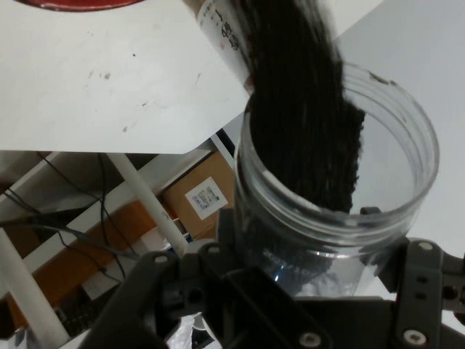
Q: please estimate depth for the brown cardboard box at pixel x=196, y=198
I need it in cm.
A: 136.4
